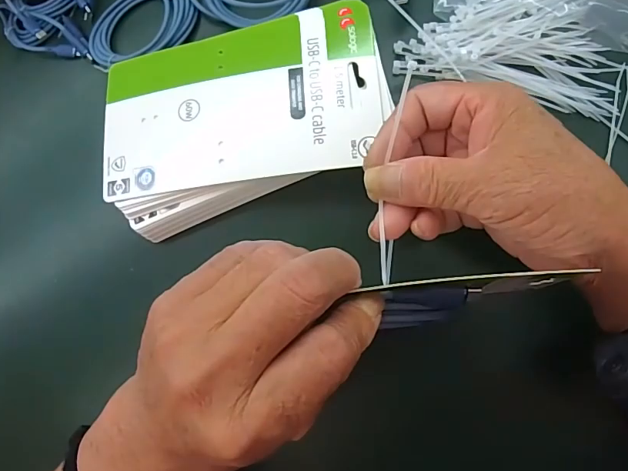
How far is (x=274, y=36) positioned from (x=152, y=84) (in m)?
0.084

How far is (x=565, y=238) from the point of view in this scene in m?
0.184

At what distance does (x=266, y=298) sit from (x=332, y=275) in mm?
25

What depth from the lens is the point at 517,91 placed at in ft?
0.671

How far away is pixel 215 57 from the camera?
11.19 inches

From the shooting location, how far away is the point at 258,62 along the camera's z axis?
279mm

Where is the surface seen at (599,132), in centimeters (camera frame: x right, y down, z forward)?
(18.8, -7.4, 27.0)

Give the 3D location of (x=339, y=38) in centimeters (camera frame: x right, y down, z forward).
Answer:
(1.3, -12.1, 27.2)

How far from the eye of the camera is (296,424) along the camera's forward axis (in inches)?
5.96

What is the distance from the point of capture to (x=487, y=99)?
20.8 cm

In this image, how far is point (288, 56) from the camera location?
0.908 ft

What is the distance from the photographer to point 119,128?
0.947 feet

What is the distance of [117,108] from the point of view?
29.0 cm

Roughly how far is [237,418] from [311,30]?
0.229 meters

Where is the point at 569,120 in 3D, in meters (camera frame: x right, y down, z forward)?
(0.166, -0.080, 0.273)
